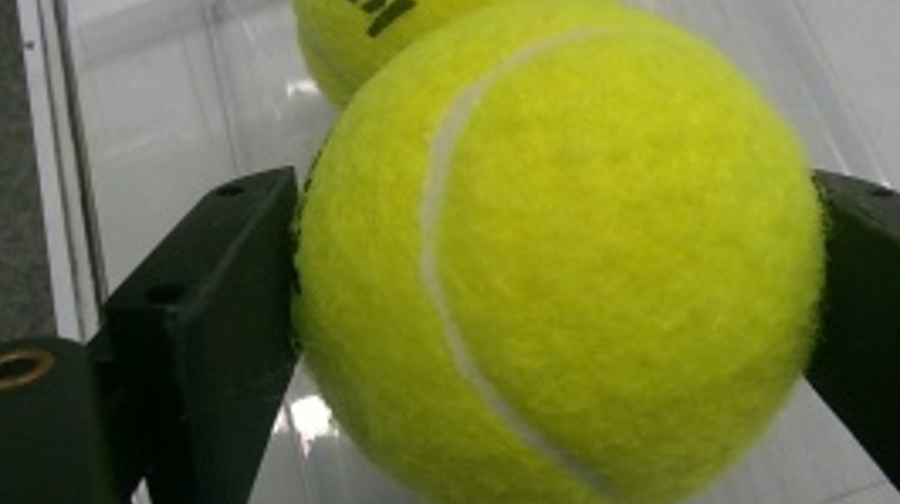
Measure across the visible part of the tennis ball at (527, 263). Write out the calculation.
Physical span ≈ 6.7 cm
Edges: (296, 263), (820, 263)
Span in the image = 820 - 296 = 524 px
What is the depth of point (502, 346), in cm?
8.0
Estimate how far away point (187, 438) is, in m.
0.078
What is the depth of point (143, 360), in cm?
7.5
